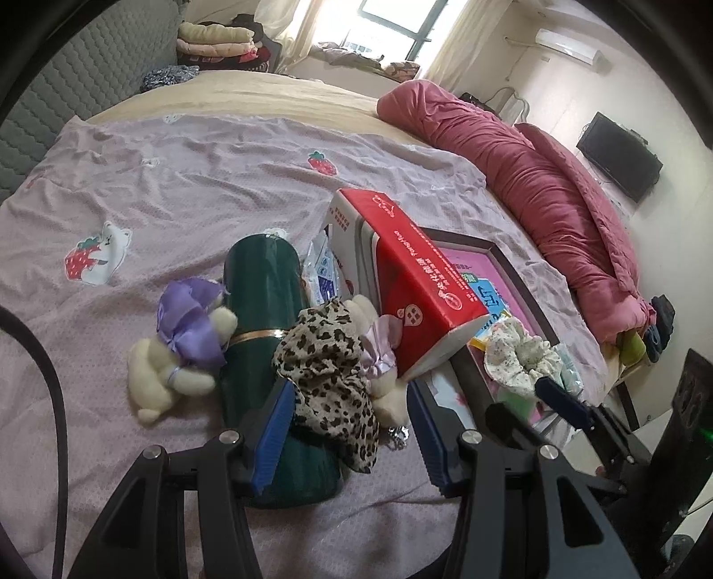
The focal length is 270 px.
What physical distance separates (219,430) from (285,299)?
10.2cm

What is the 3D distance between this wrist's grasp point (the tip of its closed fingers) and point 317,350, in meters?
0.02

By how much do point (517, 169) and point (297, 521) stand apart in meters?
1.01

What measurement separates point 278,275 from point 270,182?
0.799 ft

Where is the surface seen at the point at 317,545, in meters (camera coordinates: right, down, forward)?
(-0.024, 0.158, 0.133)

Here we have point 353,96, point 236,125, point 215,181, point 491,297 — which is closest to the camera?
point 215,181

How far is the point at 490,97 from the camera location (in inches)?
89.23

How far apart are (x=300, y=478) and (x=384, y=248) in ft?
0.57

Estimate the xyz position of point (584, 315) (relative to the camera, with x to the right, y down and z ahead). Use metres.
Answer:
(0.609, 0.011, 0.526)

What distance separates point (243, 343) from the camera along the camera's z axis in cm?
15.0

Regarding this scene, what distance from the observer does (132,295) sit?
16.9 cm

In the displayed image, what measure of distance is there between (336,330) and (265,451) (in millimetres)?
81

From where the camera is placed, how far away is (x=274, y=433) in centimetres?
8.7

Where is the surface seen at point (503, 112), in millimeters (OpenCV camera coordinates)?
(1880, -2483, 2335)

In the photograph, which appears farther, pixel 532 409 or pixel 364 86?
pixel 364 86

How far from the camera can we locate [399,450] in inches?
7.77

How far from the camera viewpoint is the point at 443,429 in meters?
0.08

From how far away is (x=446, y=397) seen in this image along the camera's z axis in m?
0.24

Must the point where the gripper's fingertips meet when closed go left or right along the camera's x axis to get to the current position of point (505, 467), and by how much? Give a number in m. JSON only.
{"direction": "right", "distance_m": 0.047}

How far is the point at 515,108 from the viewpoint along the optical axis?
2085 mm

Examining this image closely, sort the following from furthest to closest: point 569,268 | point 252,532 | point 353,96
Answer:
point 353,96
point 569,268
point 252,532

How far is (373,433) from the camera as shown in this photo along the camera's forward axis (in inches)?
6.02

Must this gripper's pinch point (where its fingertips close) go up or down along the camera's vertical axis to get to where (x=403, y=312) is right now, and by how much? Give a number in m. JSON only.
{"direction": "up", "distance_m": 0.034}

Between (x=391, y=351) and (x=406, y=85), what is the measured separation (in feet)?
3.76

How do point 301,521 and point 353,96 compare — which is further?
point 353,96

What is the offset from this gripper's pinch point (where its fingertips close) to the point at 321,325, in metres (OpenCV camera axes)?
(-0.017, -0.027, 0.014)

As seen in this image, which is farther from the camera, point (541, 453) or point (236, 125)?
point (236, 125)
